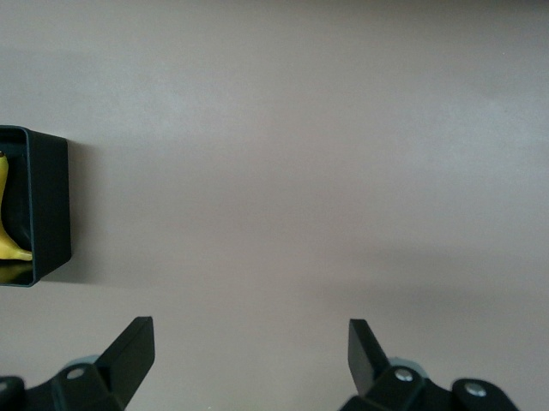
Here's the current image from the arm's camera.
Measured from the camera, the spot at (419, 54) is 21 inches away.
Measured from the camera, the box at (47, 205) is 20 inches away.
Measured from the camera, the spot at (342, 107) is 22 inches away.
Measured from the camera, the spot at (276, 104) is 22 inches away.
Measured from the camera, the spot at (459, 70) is 21 inches away.
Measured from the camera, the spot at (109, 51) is 22 inches away.
